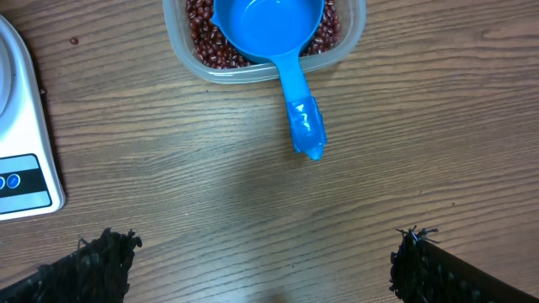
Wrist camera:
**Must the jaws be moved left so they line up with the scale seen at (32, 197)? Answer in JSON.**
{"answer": true}

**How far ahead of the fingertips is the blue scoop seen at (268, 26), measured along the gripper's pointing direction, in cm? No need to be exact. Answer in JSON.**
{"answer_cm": 21}

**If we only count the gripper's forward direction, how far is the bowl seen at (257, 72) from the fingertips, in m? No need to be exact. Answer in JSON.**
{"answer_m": 0.15}

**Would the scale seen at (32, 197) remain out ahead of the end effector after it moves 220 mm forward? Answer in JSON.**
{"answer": false}

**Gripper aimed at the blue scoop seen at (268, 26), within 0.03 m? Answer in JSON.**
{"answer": false}

